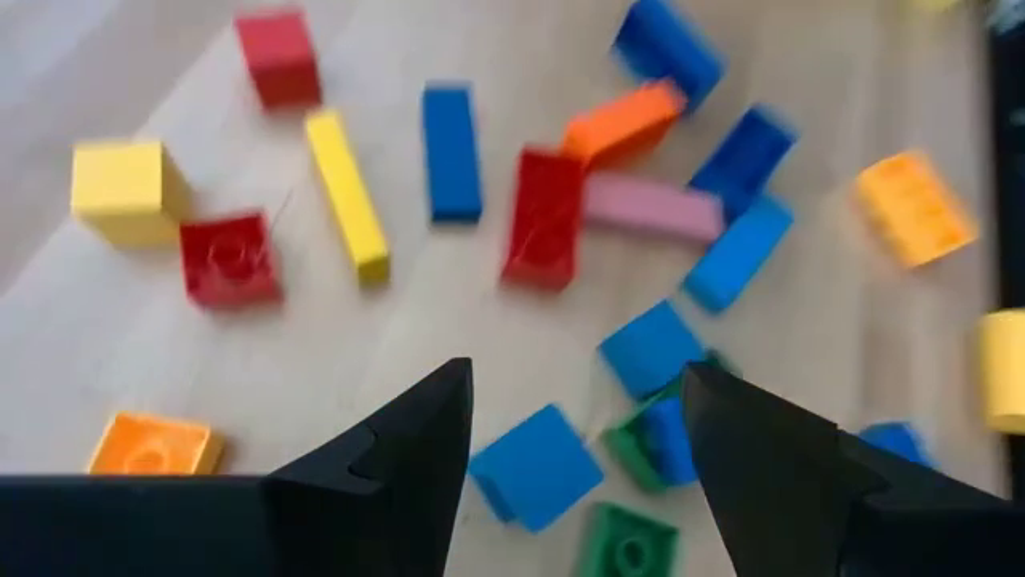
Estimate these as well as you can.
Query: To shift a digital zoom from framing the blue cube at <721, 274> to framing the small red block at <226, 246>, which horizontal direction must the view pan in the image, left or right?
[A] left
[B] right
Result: [A]
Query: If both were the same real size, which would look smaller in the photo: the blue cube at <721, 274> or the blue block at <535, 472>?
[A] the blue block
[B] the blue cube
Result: [B]
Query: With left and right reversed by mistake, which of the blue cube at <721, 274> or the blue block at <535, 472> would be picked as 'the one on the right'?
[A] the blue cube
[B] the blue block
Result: [B]
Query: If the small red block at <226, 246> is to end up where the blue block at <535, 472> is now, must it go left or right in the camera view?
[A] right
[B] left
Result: [A]
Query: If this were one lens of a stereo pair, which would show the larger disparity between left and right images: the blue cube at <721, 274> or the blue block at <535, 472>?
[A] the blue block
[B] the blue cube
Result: [A]
